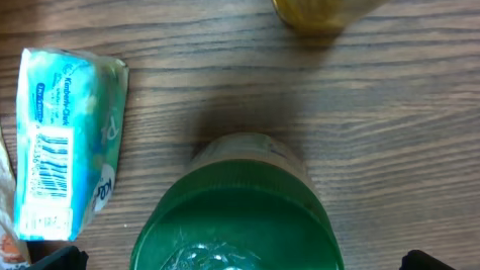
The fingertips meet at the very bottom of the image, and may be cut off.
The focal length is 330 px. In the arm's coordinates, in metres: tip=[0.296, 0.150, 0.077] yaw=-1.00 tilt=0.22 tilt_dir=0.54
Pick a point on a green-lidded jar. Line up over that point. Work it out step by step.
Green-lidded jar: pixel (237, 267)
Going straight down, the gripper lands at: (251, 263)
Offset right in the image ≈ -0.003 m
Offset up in the image ≈ -0.001 m
Image right, in the arm's axes = (cos(yaw), sin(yaw)) = (cos(-1.00), sin(-1.00)) = (0.540, -0.841)
Image up, in the arm's axes = (-sin(yaw), cos(yaw)) = (0.841, 0.540)
Move = offset right · image right + offset up · image up = -0.003 · (0.540, -0.841) + (-0.001) · (0.841, 0.540) = (-0.002, 0.002) m
New position = tip + move = (0.296, 0.150) + (-0.002, 0.002) = (0.294, 0.152) m
Length of the move = √((-0.002)² + 0.002²) = 0.003 m
Lined up before the move (within 0.02 m)? 0.003 < 0.02, so yes
